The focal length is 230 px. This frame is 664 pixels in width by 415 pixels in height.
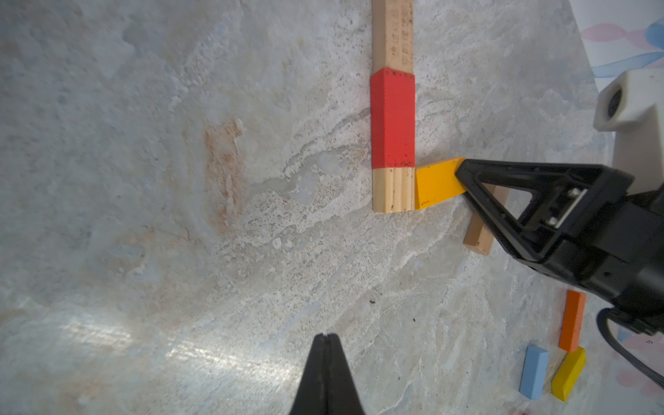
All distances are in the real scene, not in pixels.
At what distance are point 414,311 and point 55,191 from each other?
0.236 meters

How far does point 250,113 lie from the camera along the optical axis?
12.8 cm

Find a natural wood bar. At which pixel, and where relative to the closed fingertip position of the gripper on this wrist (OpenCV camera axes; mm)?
(393, 31), offset (43, -160, 56)

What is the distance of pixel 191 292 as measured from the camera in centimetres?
12.1

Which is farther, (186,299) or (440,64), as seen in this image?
(440,64)

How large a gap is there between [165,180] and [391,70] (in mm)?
147

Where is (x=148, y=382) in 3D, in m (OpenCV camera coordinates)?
(-0.089, 0.080, 0.115)

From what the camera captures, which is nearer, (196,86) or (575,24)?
(196,86)

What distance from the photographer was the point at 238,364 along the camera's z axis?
0.446 ft

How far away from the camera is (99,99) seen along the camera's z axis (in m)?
0.099

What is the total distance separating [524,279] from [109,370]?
1.345 feet

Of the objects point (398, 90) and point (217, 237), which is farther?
point (398, 90)

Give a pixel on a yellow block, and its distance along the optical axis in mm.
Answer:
[435,184], 183 mm

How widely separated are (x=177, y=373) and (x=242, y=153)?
4.48 inches

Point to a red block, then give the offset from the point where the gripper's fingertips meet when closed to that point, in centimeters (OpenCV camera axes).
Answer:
[393,119], offset (4.4, -10.9, 6.2)

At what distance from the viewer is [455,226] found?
0.224m

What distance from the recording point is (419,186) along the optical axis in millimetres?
174

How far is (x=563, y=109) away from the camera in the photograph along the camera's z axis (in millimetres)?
319

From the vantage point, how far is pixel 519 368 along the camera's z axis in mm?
317

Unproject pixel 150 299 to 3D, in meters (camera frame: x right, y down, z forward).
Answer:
(-0.086, 0.040, 0.113)
